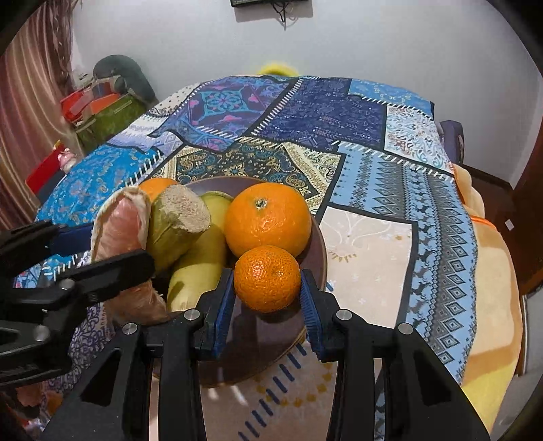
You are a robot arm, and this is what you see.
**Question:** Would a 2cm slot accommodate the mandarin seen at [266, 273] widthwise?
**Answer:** No

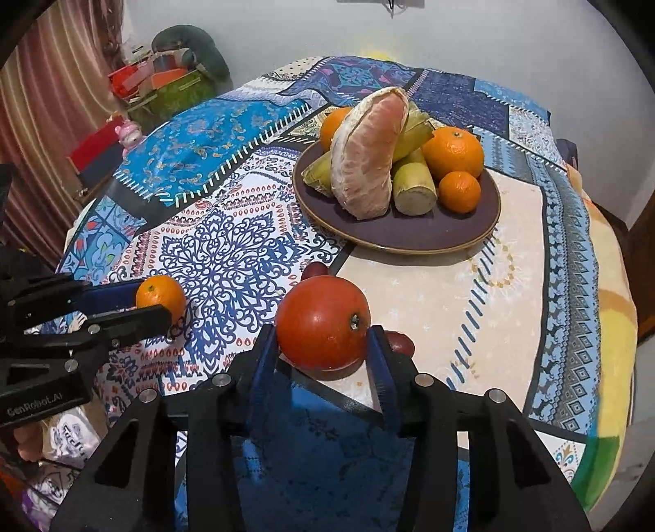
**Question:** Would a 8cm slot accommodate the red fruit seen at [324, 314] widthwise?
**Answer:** Yes

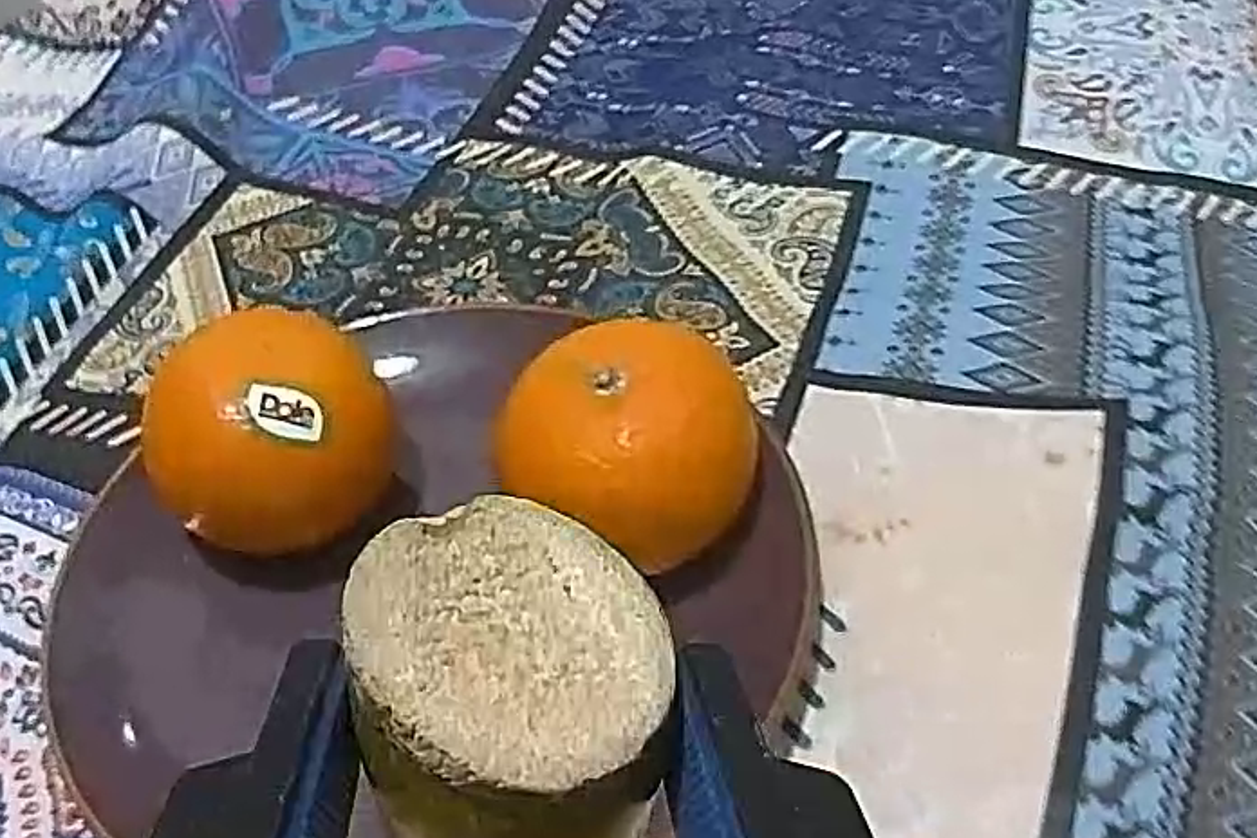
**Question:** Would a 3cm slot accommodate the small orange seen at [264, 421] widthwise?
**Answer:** No

